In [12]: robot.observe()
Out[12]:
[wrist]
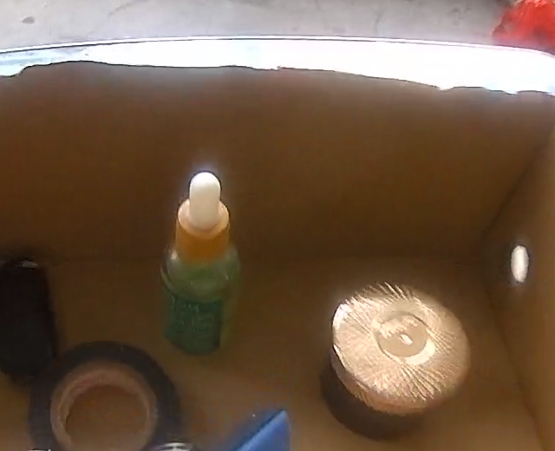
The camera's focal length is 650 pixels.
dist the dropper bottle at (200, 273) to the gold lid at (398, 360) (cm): 8.3
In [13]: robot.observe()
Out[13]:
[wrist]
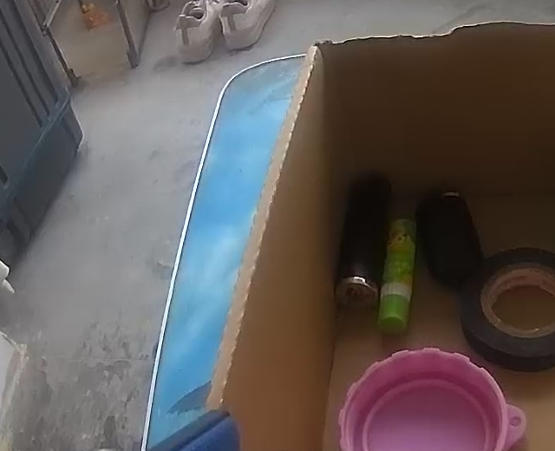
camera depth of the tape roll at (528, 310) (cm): 30.0
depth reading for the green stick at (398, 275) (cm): 32.4
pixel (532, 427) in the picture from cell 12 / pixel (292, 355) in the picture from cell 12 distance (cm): 11.6
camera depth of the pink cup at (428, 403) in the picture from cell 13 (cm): 27.9
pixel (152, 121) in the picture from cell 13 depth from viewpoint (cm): 135.9
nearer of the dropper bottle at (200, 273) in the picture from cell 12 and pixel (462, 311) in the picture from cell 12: dropper bottle at (200, 273) in the picture from cell 12
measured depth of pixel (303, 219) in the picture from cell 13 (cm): 28.2
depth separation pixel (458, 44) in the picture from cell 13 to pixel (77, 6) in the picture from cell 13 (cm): 139.8
